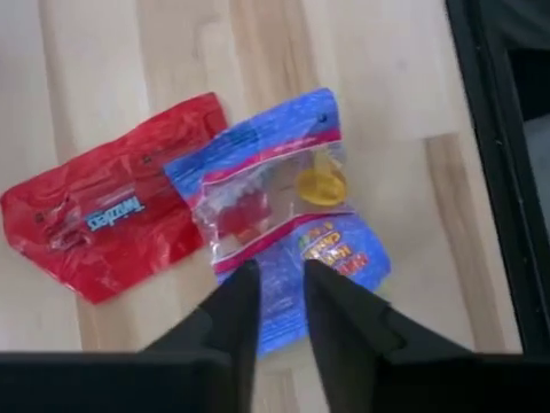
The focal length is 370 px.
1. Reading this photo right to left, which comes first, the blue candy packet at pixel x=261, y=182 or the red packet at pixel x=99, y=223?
the blue candy packet
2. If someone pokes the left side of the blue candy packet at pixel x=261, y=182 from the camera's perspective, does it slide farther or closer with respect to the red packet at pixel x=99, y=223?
farther
